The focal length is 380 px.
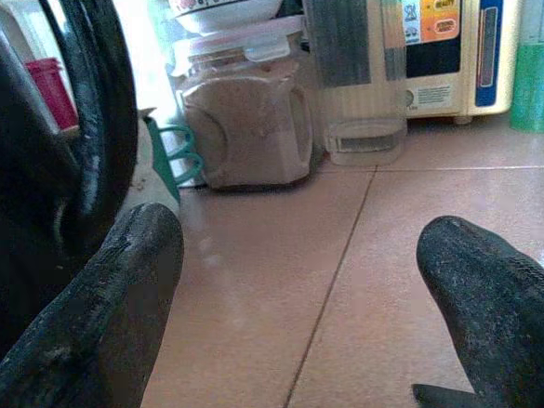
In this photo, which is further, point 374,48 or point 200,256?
point 374,48

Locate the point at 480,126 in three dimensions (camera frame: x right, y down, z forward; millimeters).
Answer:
(225, -83, 397)

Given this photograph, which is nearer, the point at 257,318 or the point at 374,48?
the point at 257,318

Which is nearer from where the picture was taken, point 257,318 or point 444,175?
point 257,318

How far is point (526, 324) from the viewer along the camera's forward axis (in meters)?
0.06

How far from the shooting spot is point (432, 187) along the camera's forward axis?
30.9cm

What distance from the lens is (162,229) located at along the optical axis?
0.297 ft

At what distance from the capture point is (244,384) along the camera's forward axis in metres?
0.18

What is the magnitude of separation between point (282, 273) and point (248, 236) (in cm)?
6.1

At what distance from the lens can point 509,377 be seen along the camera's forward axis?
0.07 meters

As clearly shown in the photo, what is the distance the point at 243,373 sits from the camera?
18.5 centimetres

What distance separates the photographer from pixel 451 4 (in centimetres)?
34.1

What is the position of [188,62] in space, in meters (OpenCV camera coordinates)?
(-0.073, -0.123, 0.328)

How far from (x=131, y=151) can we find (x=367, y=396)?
0.15 m

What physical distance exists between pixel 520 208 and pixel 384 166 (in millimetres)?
129

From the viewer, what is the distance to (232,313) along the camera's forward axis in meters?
0.22

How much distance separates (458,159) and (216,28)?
245 mm

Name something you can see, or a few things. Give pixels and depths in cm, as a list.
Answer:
- counter (286, 256): 26.5 cm
